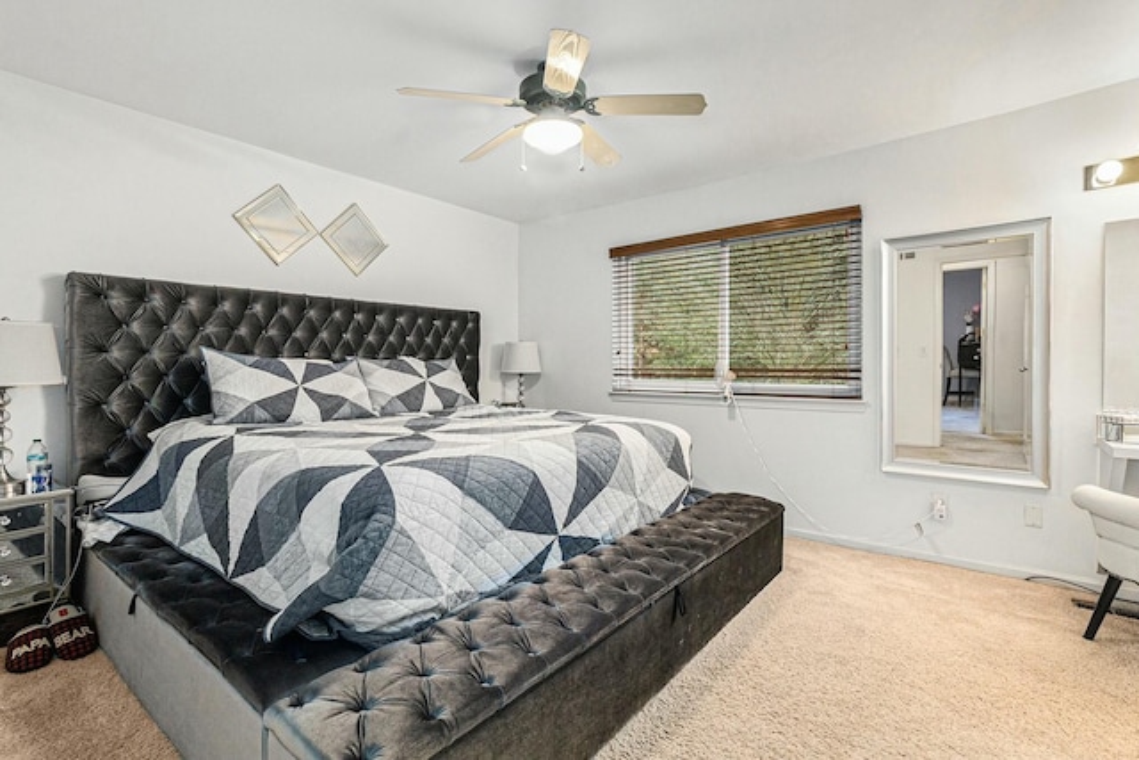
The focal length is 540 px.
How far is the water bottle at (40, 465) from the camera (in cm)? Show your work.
Edge pixels: (38, 438), (38, 493)
Real size: about 23.2 cm
Apparent size = 493 - 438 = 55 px
Distance = focal length * real size / apparent size = 540 * 23.2 / 55 = 227.8 cm
